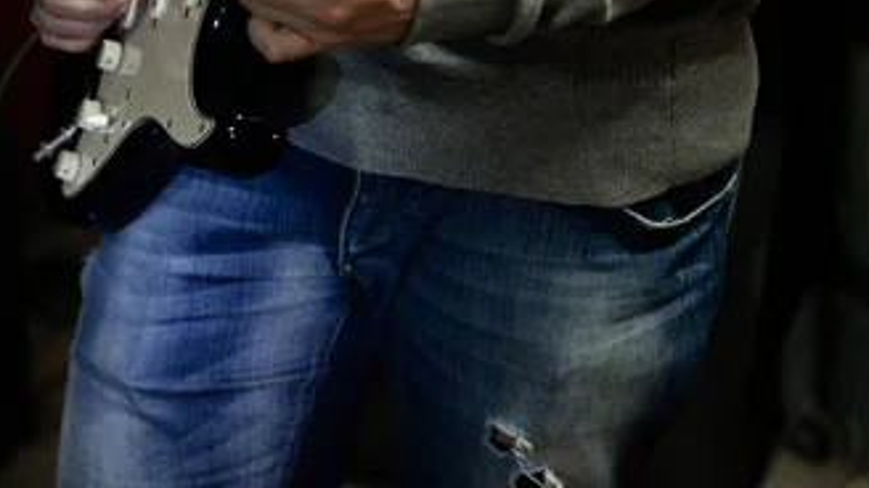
- distance from camera to the jeans pocket in m? Answer in JSON.
- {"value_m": 2.0}
- the guitar pickguard or pixel (865, 112) nearer to camera
Answer in JSON.
- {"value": "guitar pickguard"}
- Pixel (817, 293) or pixel (690, 57), farther from camera? Answer in JSON.
- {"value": "pixel (817, 293)"}
